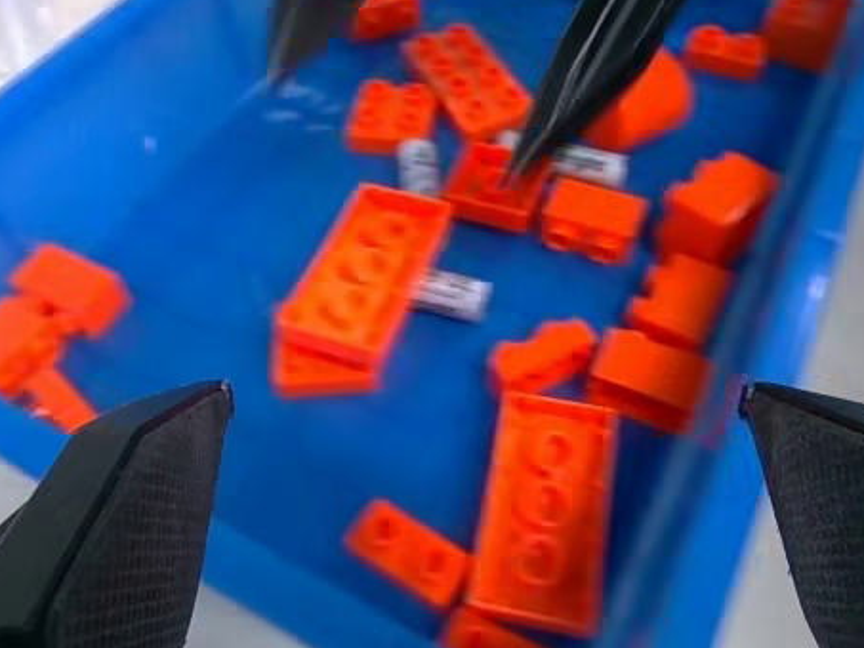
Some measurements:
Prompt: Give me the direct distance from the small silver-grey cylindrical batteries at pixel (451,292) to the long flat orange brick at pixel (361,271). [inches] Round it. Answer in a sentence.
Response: That's roughly 1 inch.

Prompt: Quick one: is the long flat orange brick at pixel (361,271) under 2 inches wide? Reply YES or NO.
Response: YES.

